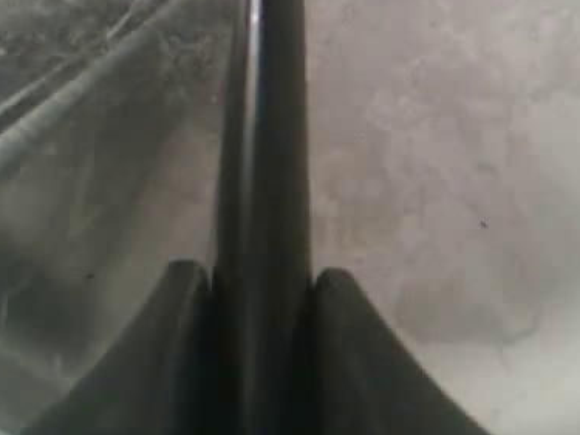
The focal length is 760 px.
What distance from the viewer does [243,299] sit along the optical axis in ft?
0.37

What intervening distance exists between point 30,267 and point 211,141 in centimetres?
4.0

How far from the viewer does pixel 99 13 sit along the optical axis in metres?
0.15

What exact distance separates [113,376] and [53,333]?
0.05 meters

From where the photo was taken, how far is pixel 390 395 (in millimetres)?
82

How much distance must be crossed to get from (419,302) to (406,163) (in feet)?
0.09

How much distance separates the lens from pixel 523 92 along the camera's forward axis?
158 millimetres

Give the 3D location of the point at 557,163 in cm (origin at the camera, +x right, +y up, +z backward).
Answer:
(5.3, 1.1, -15.5)

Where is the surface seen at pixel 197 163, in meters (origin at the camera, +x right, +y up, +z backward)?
(-0.018, 0.010, -0.146)

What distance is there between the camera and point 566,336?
14.5 cm

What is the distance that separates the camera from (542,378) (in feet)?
0.47

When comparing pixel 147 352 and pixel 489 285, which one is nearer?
pixel 147 352

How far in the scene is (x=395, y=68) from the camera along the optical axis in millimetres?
157

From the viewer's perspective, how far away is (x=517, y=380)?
142mm

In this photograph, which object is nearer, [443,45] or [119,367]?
[119,367]

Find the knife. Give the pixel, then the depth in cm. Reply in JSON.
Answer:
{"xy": [271, 87], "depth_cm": 12.9}

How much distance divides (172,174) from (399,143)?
4.5 cm
